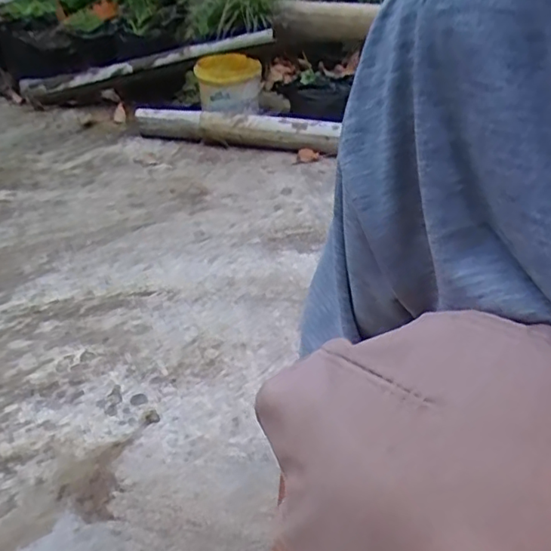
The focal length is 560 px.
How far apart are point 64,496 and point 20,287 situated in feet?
1.38

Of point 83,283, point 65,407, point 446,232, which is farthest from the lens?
point 83,283

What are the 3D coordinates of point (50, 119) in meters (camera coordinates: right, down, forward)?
(-0.596, -0.413, 1.492)

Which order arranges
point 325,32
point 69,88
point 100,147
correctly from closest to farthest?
point 325,32 < point 100,147 < point 69,88

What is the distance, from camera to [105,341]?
2.683ft

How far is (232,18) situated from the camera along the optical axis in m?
1.60

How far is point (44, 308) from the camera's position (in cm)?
88.1

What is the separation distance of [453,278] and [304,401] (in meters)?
0.12

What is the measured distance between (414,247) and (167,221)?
2.806ft

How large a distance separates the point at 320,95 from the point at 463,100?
120.9cm

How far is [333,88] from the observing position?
4.533ft

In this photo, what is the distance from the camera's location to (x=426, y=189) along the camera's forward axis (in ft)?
0.83

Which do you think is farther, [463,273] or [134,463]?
[134,463]

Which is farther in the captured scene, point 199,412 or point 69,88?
point 69,88

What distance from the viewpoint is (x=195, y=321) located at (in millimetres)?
856

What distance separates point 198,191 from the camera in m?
1.21

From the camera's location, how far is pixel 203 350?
806 mm

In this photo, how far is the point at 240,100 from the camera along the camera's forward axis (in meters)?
1.36

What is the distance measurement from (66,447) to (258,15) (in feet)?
4.51

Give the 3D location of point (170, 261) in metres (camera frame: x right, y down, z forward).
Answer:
(-0.186, -0.025, 0.997)

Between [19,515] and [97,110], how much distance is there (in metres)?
1.18

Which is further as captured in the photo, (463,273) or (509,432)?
(463,273)

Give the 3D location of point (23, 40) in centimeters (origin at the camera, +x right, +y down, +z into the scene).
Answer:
(-66.0, -61.5, 147.4)
